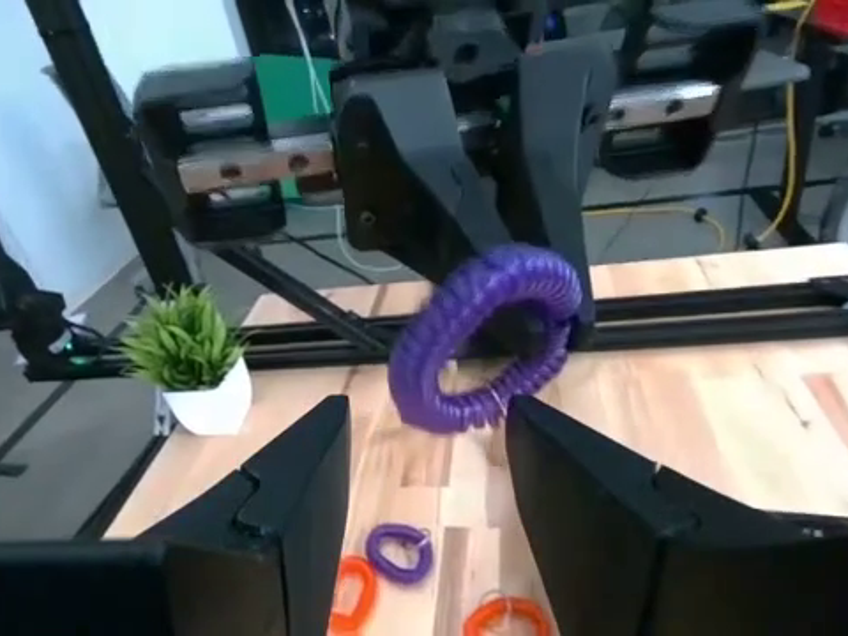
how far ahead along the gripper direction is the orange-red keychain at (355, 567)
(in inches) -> 9.9 inches
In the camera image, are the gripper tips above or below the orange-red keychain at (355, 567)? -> above
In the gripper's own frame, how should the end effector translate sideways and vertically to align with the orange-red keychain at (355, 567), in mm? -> left by 32 millimeters and down by 281 millimeters
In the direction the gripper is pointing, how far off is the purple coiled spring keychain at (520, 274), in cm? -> 1.0 centimeters
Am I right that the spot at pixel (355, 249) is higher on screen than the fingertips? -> yes
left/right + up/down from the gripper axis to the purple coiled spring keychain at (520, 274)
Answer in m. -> right by 0.016 meters and up by 0.025 meters
